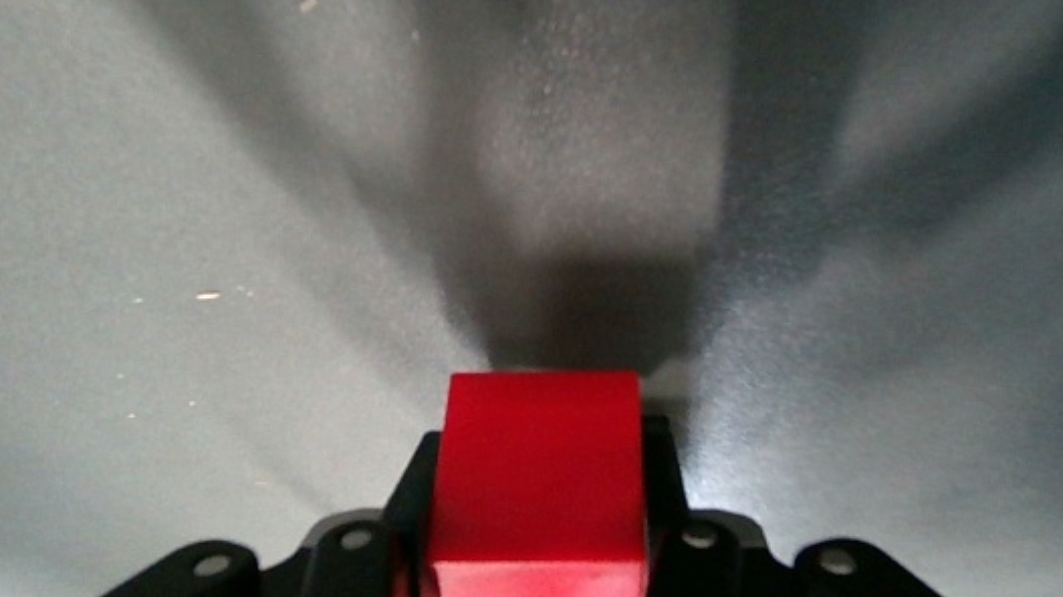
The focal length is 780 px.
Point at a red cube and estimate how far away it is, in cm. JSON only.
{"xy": [539, 493], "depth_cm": 12.5}
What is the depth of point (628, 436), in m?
0.133
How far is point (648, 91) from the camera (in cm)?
9.8
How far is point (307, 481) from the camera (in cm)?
23.3
